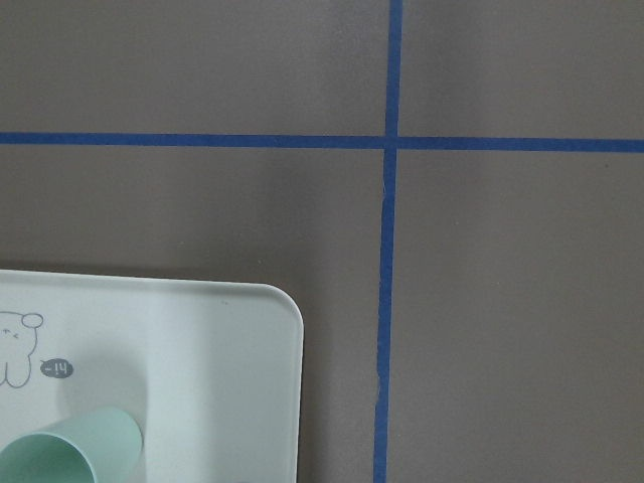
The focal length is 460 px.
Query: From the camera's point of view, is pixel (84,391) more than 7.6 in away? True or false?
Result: true
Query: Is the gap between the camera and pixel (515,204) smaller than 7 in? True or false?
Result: false
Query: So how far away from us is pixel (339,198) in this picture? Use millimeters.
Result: 371 mm
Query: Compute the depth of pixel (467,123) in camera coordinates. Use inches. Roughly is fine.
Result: 14 in
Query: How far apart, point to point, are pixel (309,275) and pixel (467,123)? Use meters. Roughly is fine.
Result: 0.17 m
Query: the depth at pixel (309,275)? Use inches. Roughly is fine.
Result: 15 in
